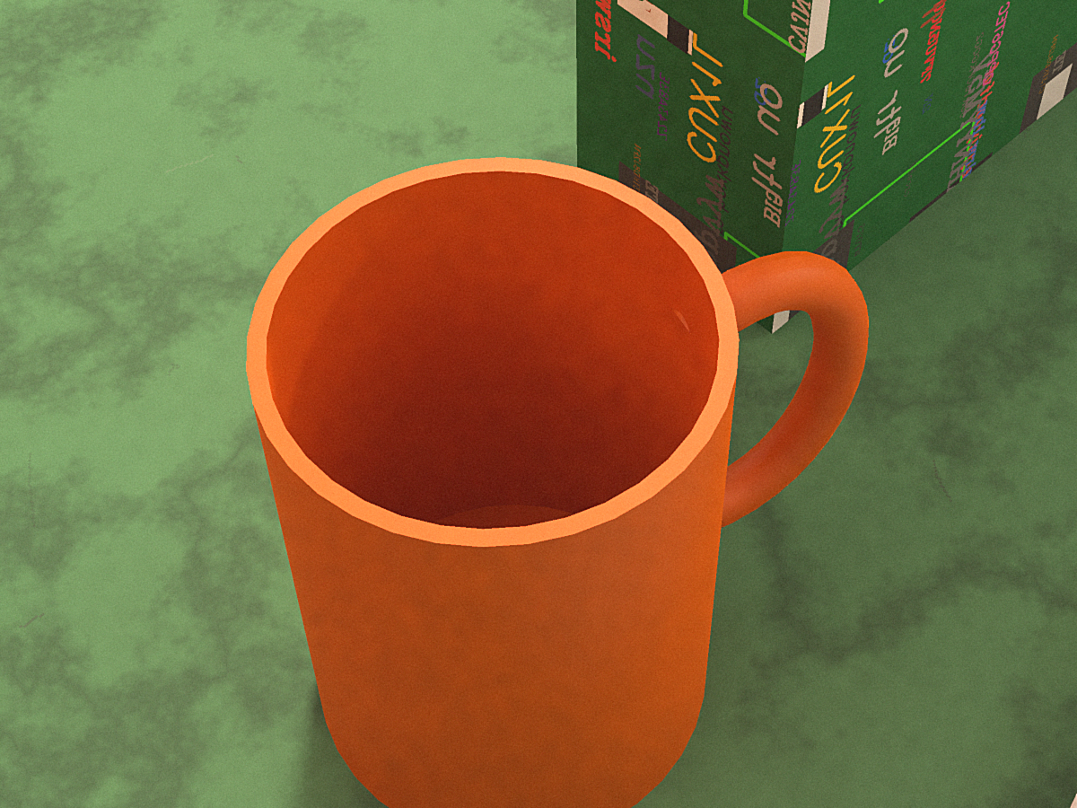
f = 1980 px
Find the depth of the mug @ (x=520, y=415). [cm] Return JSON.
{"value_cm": 37.9}
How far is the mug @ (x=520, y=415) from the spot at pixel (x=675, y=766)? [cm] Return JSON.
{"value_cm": 7.2}
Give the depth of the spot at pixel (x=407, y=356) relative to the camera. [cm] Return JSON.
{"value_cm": 35.7}
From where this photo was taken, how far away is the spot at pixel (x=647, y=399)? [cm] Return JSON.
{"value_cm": 35.6}
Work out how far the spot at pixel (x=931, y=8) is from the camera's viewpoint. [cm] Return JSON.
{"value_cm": 39.3}
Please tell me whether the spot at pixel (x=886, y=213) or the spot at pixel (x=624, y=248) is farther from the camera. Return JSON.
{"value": "spot at pixel (x=886, y=213)"}
